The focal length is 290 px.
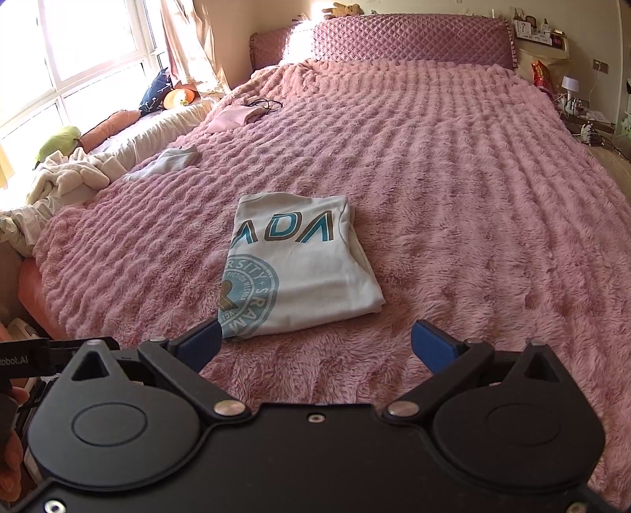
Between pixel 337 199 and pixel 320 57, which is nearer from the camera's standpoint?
pixel 337 199

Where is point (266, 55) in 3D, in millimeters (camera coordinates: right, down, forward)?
(-407, -1589, 1914)

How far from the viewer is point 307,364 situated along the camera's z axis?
36.5 cm

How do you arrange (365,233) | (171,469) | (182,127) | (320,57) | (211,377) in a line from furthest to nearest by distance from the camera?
(320,57)
(182,127)
(365,233)
(211,377)
(171,469)

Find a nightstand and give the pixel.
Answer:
(582, 119)

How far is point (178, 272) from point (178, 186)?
0.438 m

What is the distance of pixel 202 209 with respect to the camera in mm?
696

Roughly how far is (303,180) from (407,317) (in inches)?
17.91

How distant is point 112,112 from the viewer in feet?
4.829

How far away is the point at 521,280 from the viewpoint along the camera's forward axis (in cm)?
37.5

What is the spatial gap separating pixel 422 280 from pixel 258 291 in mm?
252

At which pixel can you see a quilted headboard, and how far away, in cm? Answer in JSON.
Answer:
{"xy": [410, 40], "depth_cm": 152.7}

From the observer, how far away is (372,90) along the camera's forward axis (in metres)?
1.422

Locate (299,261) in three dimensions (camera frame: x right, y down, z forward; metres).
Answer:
(-0.031, 0.010, 0.479)

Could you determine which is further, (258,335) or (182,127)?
(182,127)

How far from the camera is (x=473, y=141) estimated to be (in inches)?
30.54

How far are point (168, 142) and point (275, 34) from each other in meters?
1.305

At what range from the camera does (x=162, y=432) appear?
44mm

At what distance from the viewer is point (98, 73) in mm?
1345
